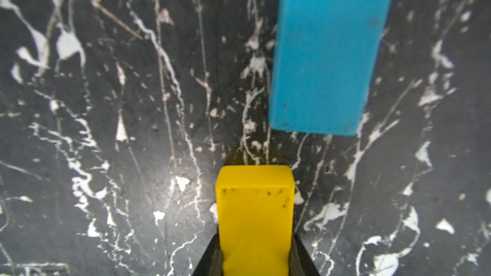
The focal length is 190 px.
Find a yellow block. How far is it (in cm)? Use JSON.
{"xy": [253, 189], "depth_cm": 6.4}
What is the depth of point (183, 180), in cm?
8.3
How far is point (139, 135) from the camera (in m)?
0.076
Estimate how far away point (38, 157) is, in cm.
7.9
